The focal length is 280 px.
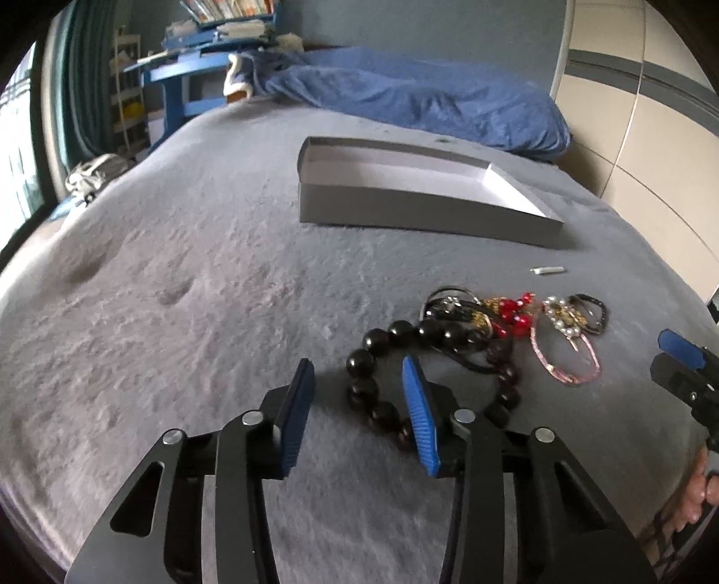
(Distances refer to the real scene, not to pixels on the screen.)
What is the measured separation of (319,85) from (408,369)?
1.05 meters

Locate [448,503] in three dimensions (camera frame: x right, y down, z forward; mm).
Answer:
(37, 85, 87)

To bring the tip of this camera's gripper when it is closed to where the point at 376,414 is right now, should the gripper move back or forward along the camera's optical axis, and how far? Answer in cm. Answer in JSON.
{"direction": "back", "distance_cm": 2.3}

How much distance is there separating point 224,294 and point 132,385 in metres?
0.08

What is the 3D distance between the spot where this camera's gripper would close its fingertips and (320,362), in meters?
0.02

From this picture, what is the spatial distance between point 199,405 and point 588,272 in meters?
0.39

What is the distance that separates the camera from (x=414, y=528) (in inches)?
3.09

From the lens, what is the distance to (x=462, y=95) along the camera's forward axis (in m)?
0.83

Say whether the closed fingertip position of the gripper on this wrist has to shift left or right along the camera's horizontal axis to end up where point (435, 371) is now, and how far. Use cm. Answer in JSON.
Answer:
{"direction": "right", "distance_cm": 4.0}

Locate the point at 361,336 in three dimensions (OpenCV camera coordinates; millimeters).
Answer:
(1, 21, 148)

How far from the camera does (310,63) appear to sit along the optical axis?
0.91 meters

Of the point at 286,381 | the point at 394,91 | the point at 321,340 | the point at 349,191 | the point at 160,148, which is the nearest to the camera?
the point at 286,381

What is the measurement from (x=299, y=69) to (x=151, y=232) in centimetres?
97.9

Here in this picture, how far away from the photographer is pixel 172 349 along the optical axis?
0.12 metres

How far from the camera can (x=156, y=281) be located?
155 millimetres

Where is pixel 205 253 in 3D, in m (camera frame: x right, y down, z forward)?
(-0.115, -0.033, 0.183)

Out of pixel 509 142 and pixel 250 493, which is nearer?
pixel 250 493

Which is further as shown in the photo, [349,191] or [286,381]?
[349,191]

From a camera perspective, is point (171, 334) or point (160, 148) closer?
point (171, 334)

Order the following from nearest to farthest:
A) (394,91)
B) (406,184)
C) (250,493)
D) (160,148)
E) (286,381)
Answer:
(250,493) < (286,381) < (406,184) < (160,148) < (394,91)

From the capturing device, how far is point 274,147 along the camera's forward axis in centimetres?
39.0

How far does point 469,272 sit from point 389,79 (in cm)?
99.3

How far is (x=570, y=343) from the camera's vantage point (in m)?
0.16

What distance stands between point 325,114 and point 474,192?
63.3cm

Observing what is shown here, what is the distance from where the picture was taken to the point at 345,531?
7.7 cm

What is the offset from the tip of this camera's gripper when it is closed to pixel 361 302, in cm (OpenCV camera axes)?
(0.1, -3.2, 3.7)

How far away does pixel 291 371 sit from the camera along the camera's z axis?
0.13 metres
